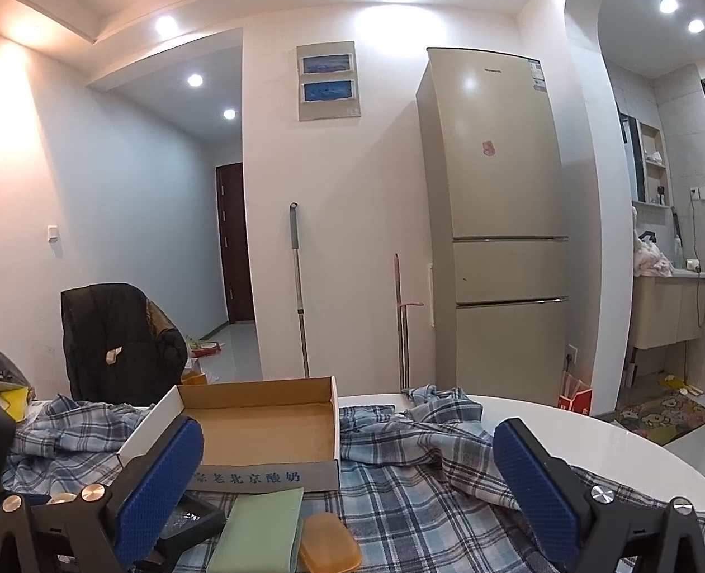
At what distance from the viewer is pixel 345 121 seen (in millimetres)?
1642

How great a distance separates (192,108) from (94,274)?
189.4 cm

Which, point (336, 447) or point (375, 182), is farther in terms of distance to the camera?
point (375, 182)

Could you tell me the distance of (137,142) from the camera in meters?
2.42

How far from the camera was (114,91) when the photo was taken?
1954mm

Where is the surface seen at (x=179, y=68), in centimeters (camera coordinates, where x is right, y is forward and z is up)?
(-126.6, 195.4, 167.4)

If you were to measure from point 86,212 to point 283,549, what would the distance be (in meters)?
2.52

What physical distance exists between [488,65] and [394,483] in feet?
4.83

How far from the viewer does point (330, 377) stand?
0.45m

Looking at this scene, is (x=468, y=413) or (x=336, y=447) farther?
(x=468, y=413)

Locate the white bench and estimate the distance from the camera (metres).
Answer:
[627, 449], 0.267 metres

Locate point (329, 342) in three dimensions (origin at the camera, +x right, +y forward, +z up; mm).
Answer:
(-121, 1760, -288)

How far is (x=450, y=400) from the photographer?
37.9 cm

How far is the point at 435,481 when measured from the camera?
11.06 inches

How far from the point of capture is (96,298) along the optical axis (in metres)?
1.25

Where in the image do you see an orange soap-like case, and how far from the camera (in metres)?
(330, 544), 0.199 metres

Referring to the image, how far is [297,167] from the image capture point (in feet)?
5.50

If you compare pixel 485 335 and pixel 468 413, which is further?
pixel 485 335

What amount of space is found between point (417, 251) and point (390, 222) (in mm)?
199
